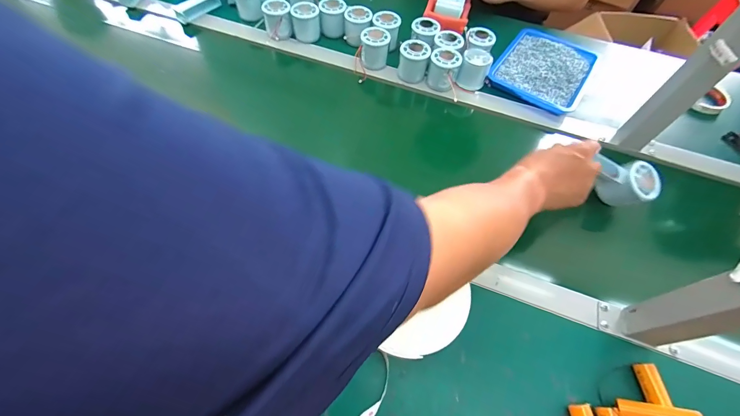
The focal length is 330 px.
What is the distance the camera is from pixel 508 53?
2.230 feet

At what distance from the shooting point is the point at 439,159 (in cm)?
122.4

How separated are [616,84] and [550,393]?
790 millimetres

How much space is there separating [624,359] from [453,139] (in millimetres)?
891

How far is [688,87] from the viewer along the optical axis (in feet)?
1.55

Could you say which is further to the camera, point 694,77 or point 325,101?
point 325,101

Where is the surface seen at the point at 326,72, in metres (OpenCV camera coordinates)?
(-0.132, -0.407, 0.977)

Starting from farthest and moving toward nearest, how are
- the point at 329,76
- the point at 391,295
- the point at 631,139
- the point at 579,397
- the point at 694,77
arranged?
the point at 329,76 → the point at 631,139 → the point at 694,77 → the point at 579,397 → the point at 391,295

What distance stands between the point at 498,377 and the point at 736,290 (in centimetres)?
23.9

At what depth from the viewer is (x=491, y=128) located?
3.660ft

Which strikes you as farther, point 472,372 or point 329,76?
point 329,76

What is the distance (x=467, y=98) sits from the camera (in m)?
0.67

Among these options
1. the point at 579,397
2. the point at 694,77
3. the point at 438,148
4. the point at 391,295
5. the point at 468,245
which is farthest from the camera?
the point at 438,148

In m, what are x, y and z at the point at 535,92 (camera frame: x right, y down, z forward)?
(0.330, -0.231, 0.648)

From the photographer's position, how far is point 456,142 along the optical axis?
1.18 m

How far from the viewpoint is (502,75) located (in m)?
0.64

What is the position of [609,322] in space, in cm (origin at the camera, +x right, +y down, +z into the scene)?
(31.2, 14.9, 42.4)

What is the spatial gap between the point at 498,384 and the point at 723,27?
1.785 feet

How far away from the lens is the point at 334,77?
1.00 m

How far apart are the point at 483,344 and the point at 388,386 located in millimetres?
129

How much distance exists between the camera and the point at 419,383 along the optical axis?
1.264 ft

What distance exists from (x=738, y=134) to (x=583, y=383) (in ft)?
1.96

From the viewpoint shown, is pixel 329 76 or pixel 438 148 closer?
pixel 329 76
